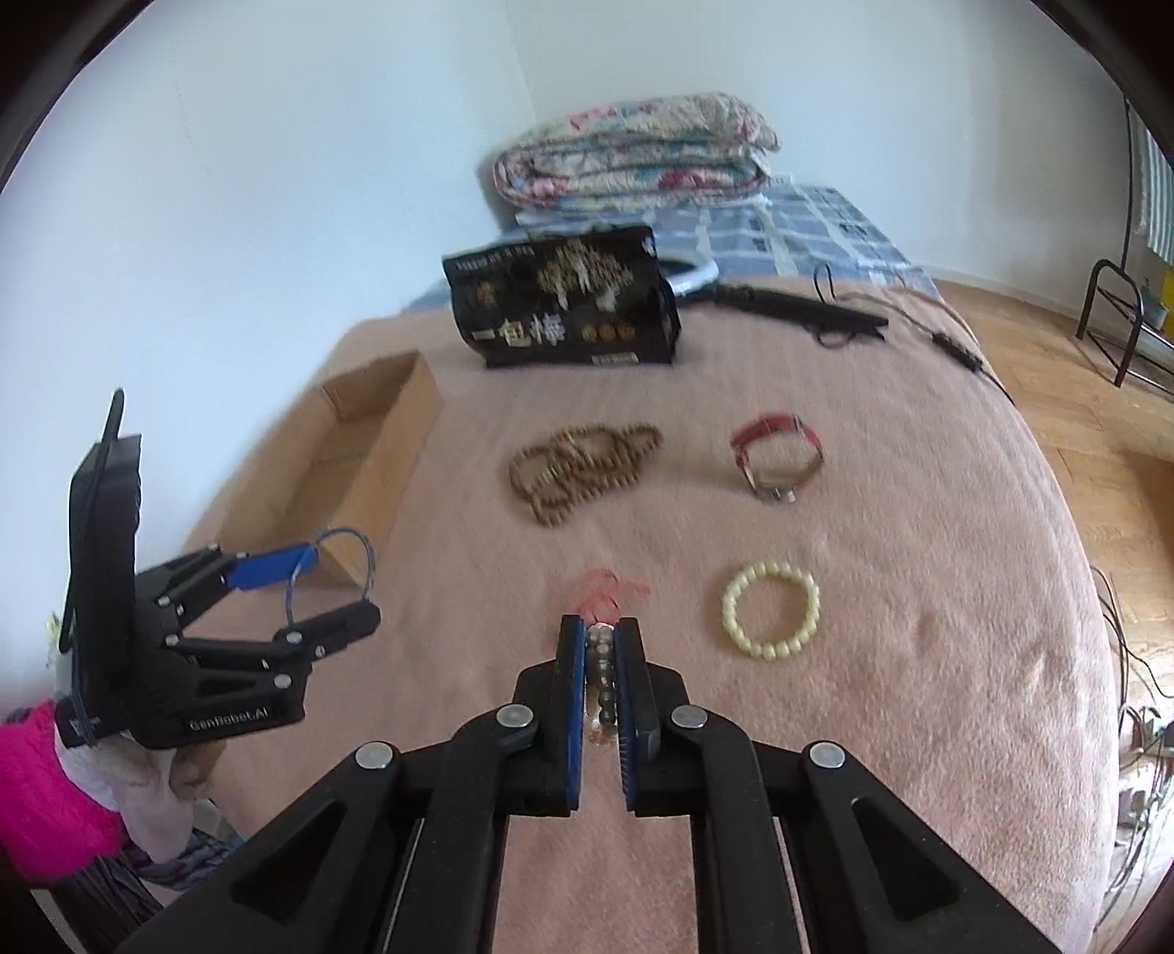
Measure the brown bead mala at pixel 556,475 to the cardboard box at pixel 336,461, straight line. In cm, please.
27.6 cm
Measure the blanket at pixel 674,150 to the red watch at pixel 772,485, straight line. In cm, please.
104.0 cm
From where this photo was taken, how far away is the blanket at pixel 674,150? In cm, please.
84.8 cm
What is the length of the brown bead mala at pixel 556,475 at its widest or tallest, whichever is longer? In cm, please.
12.2 cm
